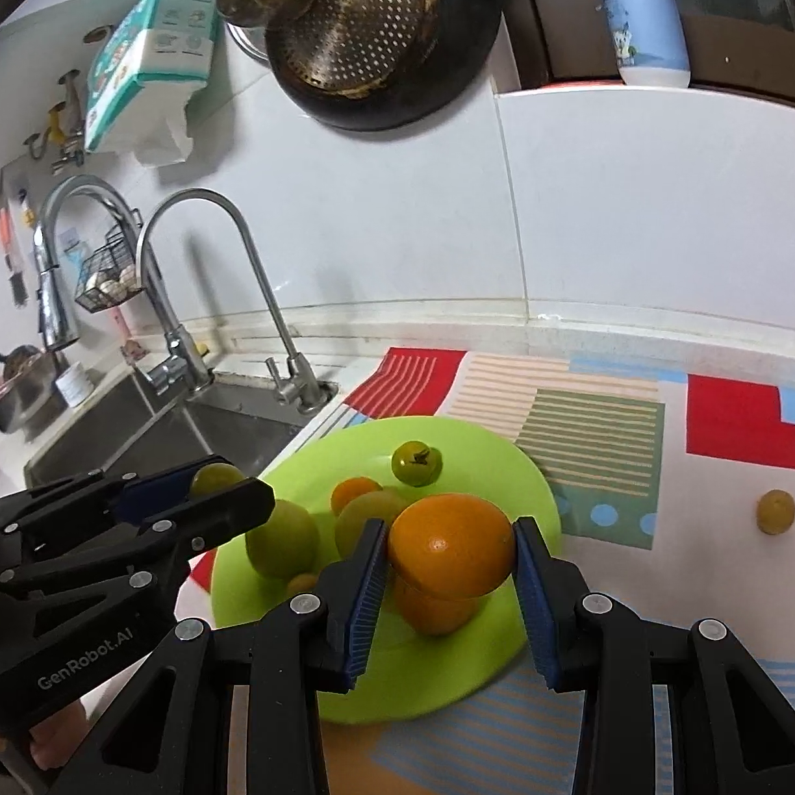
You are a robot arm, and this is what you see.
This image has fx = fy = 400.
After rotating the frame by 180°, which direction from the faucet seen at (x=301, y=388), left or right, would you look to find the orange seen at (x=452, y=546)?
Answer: left
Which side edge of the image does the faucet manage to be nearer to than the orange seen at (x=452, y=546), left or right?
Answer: left
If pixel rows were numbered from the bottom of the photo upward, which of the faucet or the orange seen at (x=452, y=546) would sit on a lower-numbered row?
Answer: the orange
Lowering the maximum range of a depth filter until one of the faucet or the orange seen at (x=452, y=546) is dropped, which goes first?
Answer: the faucet
